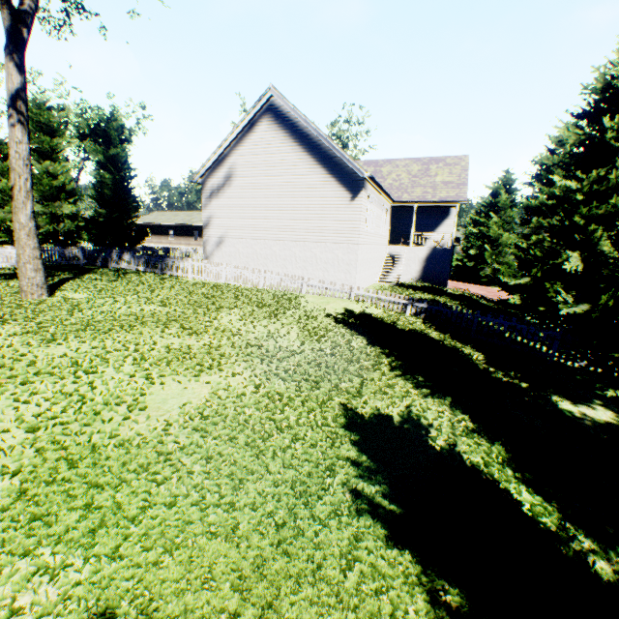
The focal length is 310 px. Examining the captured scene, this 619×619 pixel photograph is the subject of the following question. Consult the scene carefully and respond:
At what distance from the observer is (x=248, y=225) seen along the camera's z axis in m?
18.6

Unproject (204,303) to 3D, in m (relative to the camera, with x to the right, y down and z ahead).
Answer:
(-4.14, -0.25, 12.22)

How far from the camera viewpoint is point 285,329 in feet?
32.5

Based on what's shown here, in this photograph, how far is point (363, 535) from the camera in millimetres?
3629

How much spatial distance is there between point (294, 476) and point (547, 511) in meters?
3.86

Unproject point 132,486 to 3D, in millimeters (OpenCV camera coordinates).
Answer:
(-2136, 2136, 3725)

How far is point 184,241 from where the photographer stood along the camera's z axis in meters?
49.4

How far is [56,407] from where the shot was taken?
16.4ft

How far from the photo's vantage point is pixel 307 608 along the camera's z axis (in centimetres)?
286

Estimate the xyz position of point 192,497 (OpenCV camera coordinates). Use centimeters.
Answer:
(-139, 224, 369)

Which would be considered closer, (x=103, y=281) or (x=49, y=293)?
(x=49, y=293)

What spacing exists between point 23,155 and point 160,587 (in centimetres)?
1399

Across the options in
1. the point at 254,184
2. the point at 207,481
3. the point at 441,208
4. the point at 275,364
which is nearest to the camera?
the point at 207,481

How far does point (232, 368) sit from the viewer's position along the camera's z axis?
6.92 meters

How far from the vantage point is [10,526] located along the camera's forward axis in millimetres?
3076

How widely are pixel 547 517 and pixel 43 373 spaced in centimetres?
877

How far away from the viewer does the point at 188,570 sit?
299 centimetres

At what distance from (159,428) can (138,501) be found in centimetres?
133

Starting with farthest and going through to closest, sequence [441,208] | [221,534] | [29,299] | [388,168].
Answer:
[388,168], [441,208], [29,299], [221,534]

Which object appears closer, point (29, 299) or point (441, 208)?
point (29, 299)

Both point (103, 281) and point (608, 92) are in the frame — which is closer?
point (608, 92)

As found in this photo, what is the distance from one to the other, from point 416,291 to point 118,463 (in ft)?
55.8

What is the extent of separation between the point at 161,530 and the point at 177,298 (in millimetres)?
10506
